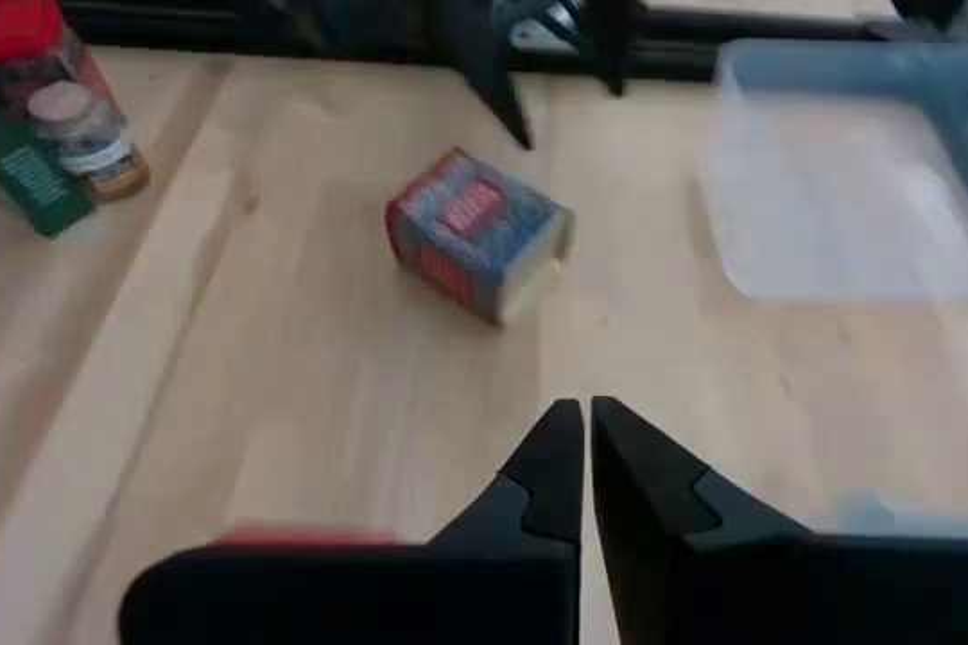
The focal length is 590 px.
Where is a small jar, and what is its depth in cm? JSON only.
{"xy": [81, 122], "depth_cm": 32.0}
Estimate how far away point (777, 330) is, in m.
0.336
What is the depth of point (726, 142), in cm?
42.8
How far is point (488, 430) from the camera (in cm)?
29.1
